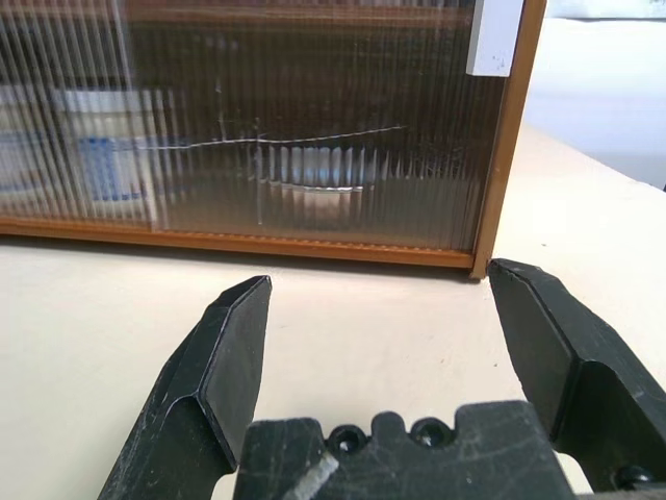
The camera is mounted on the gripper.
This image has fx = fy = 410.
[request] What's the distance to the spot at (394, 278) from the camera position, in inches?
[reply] Approximately 9 inches
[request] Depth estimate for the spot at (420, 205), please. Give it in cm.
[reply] Approximately 23 centimeters
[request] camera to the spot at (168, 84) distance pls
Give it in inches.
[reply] Approximately 8 inches
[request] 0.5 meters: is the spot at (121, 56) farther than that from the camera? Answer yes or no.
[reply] No
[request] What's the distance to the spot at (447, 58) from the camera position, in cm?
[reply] Approximately 19 centimeters
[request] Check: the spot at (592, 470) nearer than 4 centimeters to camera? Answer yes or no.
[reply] No
